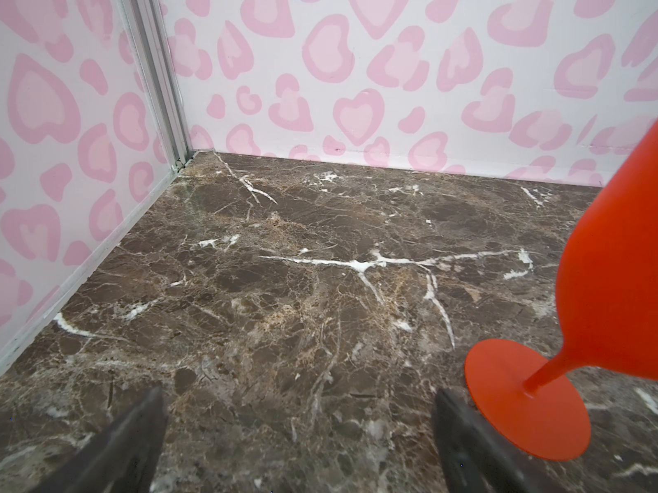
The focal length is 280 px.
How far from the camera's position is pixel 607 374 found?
9.10 inches

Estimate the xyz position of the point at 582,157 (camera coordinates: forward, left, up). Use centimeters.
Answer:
(44.7, -36.0, 12.0)

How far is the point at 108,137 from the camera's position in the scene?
0.321 meters

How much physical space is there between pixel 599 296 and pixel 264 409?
7.27 inches

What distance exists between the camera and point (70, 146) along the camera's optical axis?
27.2 centimetres

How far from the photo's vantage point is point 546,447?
188 millimetres

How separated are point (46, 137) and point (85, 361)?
0.219 metres

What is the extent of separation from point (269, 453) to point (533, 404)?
17.7cm

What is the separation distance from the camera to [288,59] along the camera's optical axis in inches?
14.89

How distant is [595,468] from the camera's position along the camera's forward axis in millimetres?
186

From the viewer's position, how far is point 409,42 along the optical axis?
14.41 inches

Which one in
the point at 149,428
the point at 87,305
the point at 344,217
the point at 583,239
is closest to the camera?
the point at 149,428

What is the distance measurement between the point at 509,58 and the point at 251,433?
0.474 metres

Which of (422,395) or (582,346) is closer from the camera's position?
(582,346)

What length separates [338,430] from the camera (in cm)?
18.0

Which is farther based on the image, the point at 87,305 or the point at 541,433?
the point at 87,305

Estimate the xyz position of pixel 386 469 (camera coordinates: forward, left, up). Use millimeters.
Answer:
(169, -33, -124)
